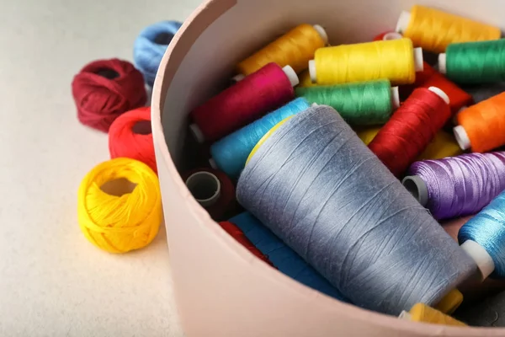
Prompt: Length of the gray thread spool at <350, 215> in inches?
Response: Best guess, 4.0 inches.

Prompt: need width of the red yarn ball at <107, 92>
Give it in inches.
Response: That'd be about 1.8 inches.

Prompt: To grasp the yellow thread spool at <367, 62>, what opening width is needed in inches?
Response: I'd say 0.8 inches.

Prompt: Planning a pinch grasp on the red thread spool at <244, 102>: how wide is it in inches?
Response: Just about 0.8 inches.

